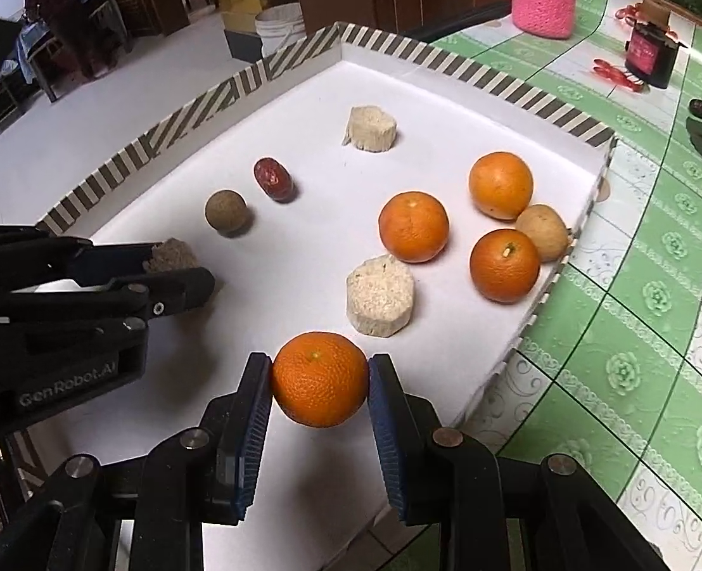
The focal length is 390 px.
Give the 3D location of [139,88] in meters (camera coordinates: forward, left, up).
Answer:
(2.071, 1.390, 1.307)

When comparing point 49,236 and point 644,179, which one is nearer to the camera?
point 49,236

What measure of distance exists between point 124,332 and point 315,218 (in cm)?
12.2

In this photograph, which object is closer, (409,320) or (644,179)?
(409,320)

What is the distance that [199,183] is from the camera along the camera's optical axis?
0.722ft

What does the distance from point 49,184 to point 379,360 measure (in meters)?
2.28

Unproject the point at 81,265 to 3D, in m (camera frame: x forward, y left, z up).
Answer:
(0.140, 0.116, 0.007)

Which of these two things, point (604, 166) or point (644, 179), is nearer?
point (604, 166)

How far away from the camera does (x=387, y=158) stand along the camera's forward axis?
0.22m

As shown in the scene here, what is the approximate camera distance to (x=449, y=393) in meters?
0.15

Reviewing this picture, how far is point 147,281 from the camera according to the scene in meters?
0.14

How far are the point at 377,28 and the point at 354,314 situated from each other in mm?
1442

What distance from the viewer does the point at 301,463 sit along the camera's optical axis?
13.7cm

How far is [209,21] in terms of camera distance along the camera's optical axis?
8.911 ft

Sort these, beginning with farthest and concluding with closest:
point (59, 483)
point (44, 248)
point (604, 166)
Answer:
point (604, 166) → point (44, 248) → point (59, 483)

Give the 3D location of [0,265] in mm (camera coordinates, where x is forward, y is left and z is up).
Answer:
(108, 137, 6)

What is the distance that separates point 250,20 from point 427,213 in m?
2.14

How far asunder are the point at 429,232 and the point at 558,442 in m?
0.10

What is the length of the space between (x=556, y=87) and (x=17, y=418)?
387 millimetres

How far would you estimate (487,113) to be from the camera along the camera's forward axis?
23.2 centimetres

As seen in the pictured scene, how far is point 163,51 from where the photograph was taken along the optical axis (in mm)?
2436

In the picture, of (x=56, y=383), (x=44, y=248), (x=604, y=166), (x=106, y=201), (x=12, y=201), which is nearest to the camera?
(x=56, y=383)

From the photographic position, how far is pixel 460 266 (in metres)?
0.18
